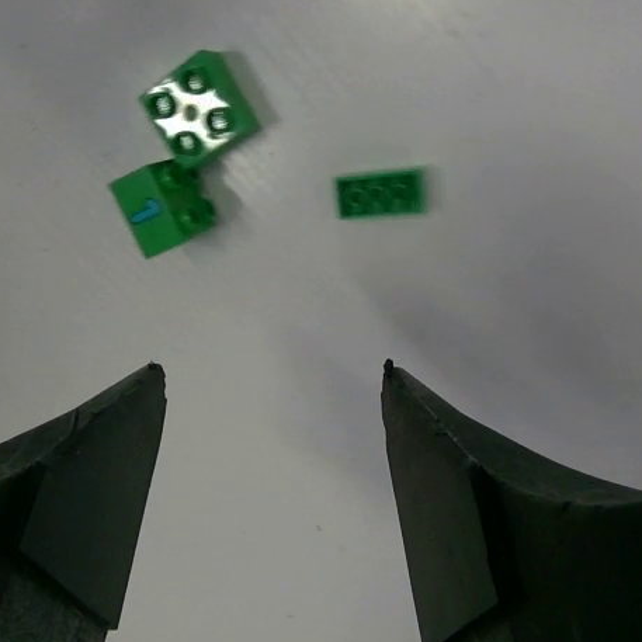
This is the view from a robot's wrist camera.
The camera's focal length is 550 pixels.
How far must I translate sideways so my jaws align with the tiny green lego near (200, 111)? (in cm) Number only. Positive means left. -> 2.8
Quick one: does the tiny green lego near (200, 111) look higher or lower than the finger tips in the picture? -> higher
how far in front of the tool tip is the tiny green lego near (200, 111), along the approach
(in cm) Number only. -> 10.0
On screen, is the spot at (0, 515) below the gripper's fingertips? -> yes
